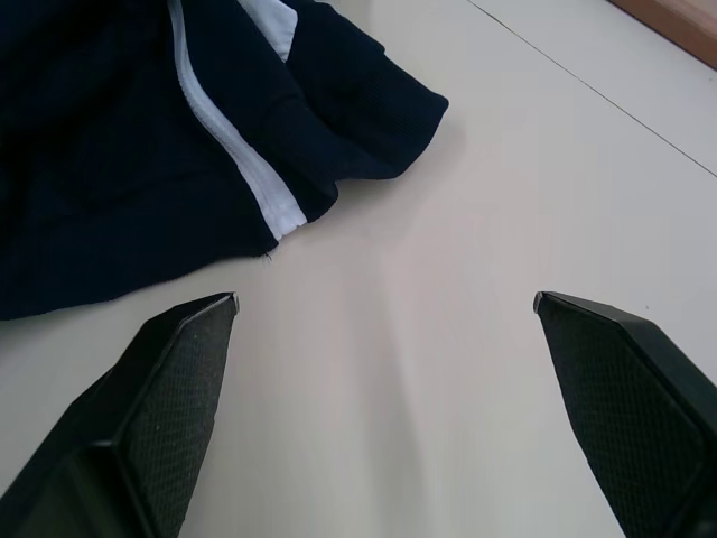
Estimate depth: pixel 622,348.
7.0 cm
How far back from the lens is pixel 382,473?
16.8 cm
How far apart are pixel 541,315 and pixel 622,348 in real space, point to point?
3.1 cm
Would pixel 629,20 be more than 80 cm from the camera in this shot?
No
